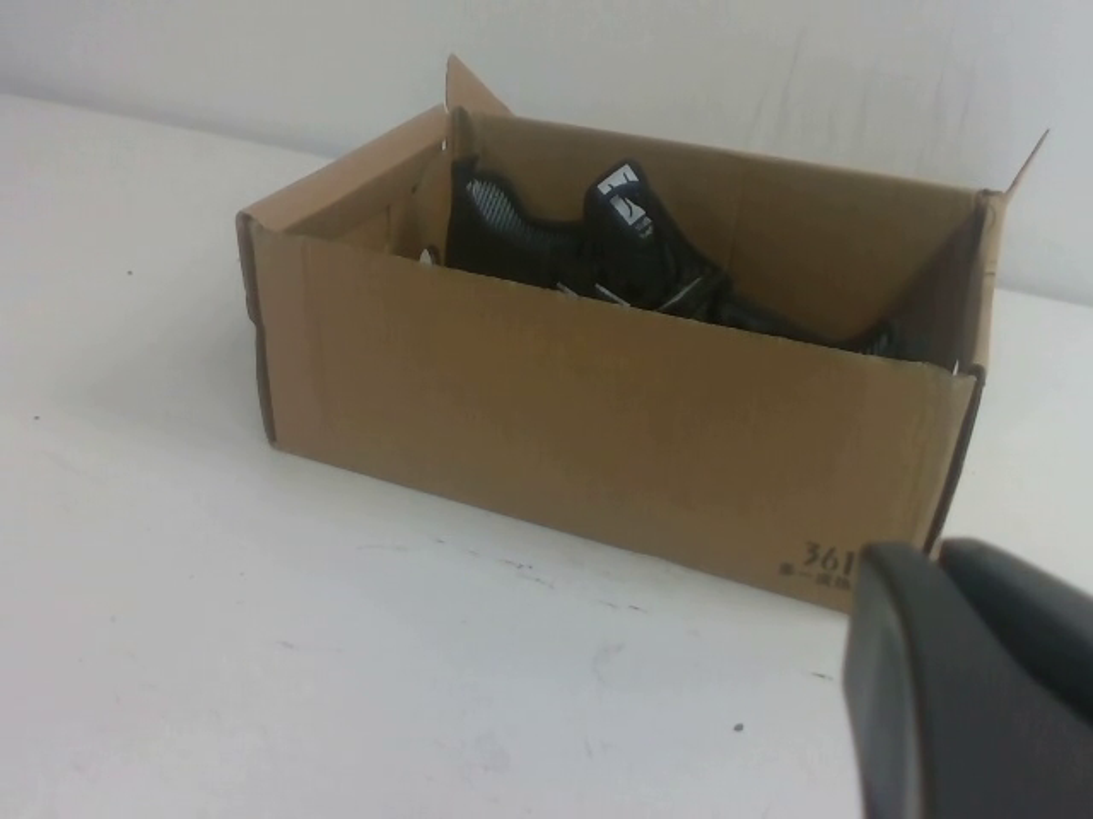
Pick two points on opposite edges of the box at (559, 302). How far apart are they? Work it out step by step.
True span: about 32.0 cm
Edge pixels: (238, 234), (981, 393)
Apparent span = sqrt((981 - 238)^2 + (393 - 234)^2) = 760 px
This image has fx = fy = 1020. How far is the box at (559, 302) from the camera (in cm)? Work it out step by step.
Distance from the camera = focal length * true span / apparent span = 1020 * 32.0 / 760 = 42.9 cm
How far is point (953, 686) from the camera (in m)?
0.085
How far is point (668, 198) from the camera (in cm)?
60.2
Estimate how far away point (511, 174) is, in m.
0.633
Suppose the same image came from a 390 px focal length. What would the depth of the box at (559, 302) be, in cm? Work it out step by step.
Distance from the camera = focal length * true span / apparent span = 390 * 32.0 / 760 = 16.4 cm
